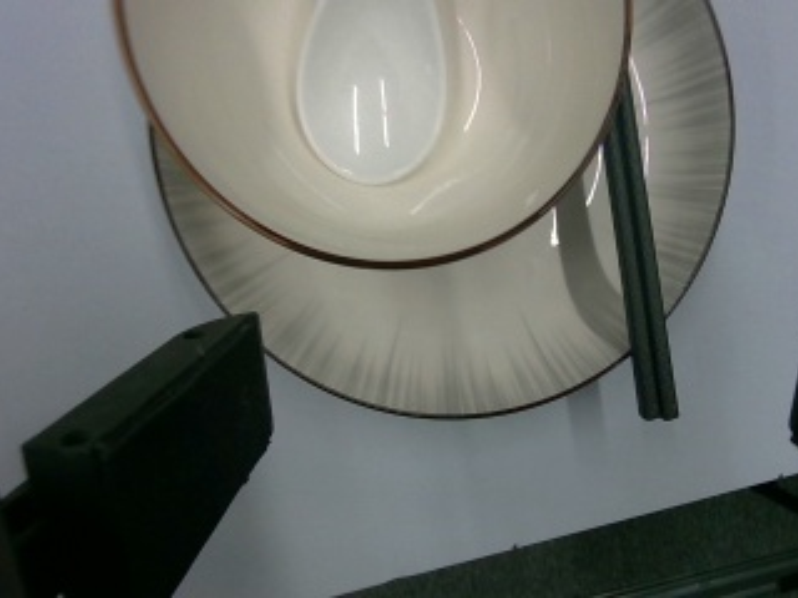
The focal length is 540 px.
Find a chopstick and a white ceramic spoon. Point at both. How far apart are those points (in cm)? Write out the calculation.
Chopstick: at (637, 247), depth ≈ 17.7 cm
White ceramic spoon: at (372, 80), depth ≈ 15.9 cm
Offset in the image plane ≈ 9.6 cm
Depth offset = 17.7 - 15.9 = 1.8 cm
Straight-line distance = √(offset in the image plane² + depth offset²) = √(9.6² + 1.8²) = 9.8 cm
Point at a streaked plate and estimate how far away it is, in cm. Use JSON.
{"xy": [475, 337], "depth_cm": 19.9}
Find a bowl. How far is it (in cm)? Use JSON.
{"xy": [532, 61], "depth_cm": 16.0}
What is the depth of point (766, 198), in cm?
21.8
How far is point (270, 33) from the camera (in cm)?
15.9
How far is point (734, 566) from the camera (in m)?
1.13
